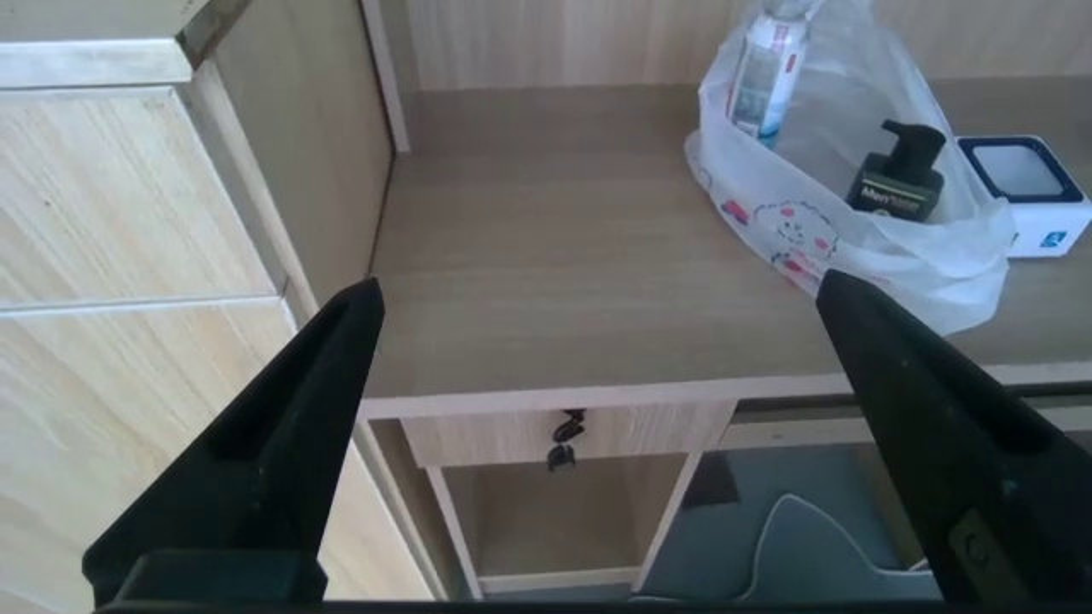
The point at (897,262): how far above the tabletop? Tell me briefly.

It's 2.9 in up.

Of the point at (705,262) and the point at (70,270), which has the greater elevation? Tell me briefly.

The point at (70,270) is higher.

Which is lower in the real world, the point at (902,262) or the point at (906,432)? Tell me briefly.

It's the point at (902,262).

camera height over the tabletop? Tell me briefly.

It's 14.2 in up.

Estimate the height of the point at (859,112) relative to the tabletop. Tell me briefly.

Its height is 2.6 in.

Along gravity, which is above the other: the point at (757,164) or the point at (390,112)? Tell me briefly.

It's the point at (757,164).

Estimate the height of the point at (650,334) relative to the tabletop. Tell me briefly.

Its height is 0.0 in.

